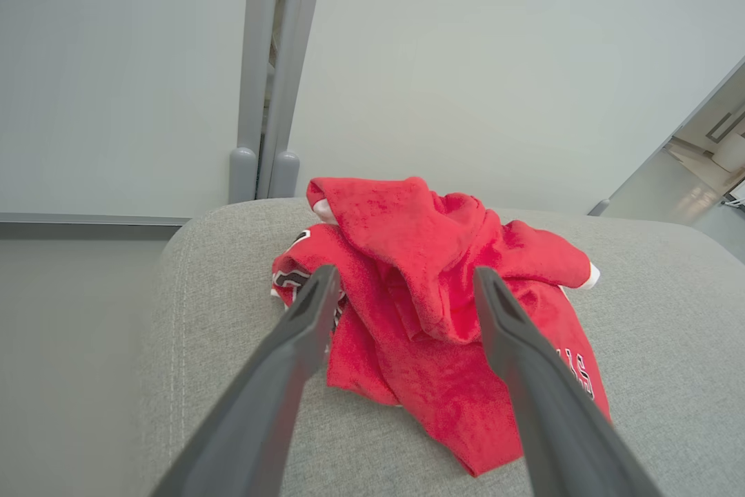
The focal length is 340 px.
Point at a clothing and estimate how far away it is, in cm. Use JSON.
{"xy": [421, 228], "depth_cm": 17.5}
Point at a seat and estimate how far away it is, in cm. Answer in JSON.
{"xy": [697, 331], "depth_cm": 40.7}
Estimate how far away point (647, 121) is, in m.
0.812
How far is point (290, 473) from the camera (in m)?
0.181
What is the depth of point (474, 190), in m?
0.799
